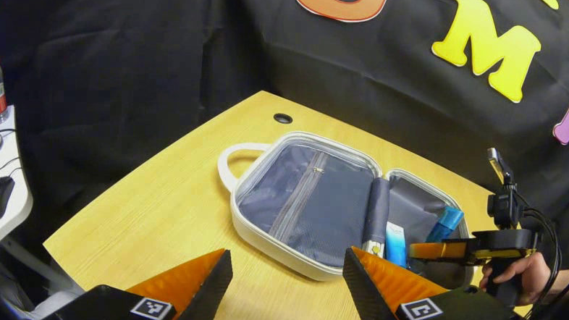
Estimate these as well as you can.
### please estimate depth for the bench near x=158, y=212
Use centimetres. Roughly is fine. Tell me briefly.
Seen from the camera, the bench near x=158, y=212 lies at a depth of 29 centimetres.

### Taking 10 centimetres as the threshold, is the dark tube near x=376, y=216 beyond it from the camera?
yes

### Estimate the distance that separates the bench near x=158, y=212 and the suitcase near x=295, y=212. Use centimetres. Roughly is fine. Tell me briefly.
Straight-line distance, the bench near x=158, y=212 to the suitcase near x=295, y=212: 20 centimetres.

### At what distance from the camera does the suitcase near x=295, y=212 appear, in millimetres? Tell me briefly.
Seen from the camera, the suitcase near x=295, y=212 lies at a depth of 308 millimetres.

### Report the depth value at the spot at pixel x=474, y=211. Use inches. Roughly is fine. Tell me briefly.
The range from the camera to the spot at pixel x=474, y=211 is 19 inches.

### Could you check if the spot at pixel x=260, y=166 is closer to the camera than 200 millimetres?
no

